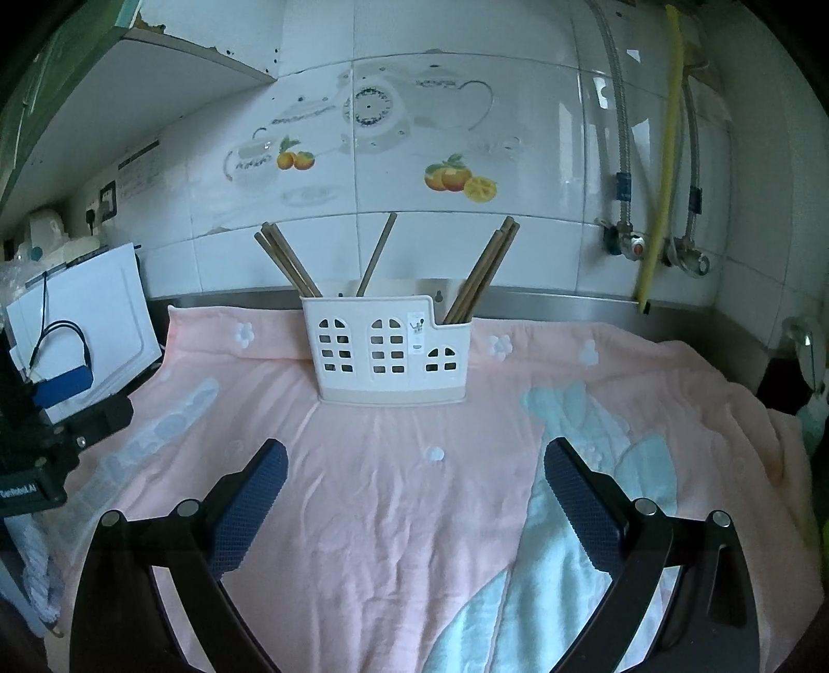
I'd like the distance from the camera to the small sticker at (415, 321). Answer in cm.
Looking through the camera, the small sticker at (415, 321) is about 34.5 cm away.
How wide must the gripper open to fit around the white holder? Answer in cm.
The physical width of the white holder comes out to 18.7 cm.
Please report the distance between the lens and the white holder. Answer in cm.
The white holder is at a depth of 36.4 cm.
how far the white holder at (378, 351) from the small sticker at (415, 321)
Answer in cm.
The actual distance between the white holder at (378, 351) and the small sticker at (415, 321) is close to 5.7 cm.
